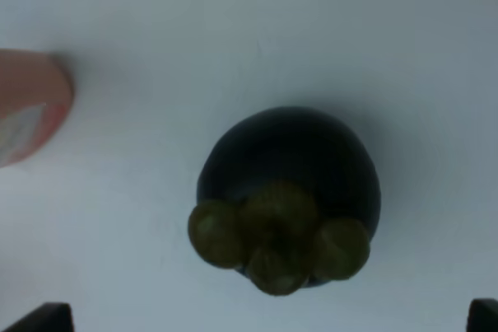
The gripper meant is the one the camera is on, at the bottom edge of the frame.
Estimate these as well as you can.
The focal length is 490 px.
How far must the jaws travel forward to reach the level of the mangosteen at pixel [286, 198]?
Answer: approx. 38mm
